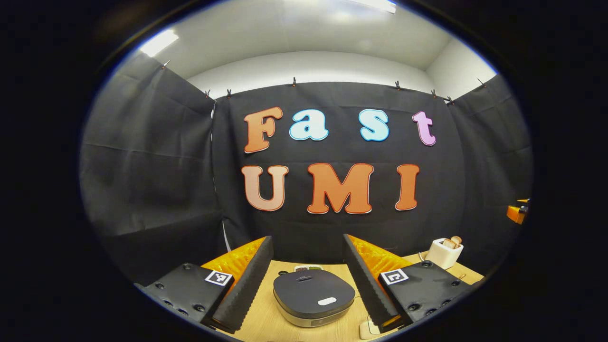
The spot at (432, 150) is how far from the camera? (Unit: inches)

28.5

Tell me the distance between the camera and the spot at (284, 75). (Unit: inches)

38.3

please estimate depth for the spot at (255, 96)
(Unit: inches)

38.0

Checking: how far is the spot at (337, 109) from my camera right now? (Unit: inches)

33.6

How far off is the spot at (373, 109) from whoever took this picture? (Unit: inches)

32.1

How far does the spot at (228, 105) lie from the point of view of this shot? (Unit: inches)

39.5

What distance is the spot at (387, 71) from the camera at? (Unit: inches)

34.9

